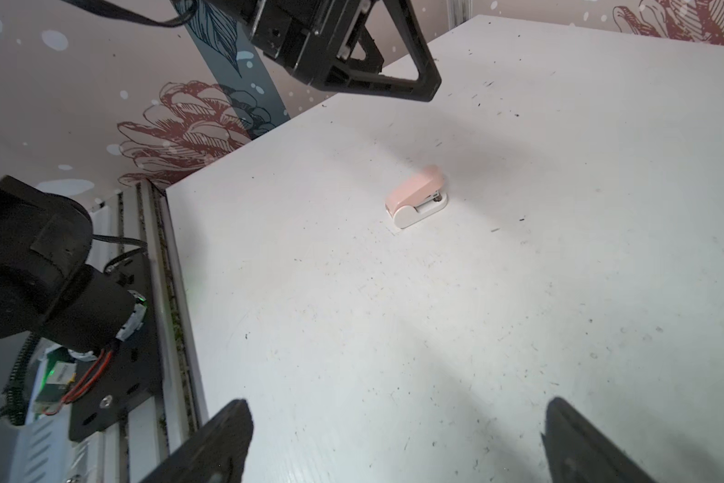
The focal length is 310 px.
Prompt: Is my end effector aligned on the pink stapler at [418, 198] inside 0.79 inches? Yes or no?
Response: No

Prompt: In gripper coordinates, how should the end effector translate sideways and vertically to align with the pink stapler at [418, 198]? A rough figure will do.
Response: Right by 0.03 metres / down by 0.02 metres

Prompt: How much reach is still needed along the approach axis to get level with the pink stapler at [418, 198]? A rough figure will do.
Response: Roughly 0.24 metres

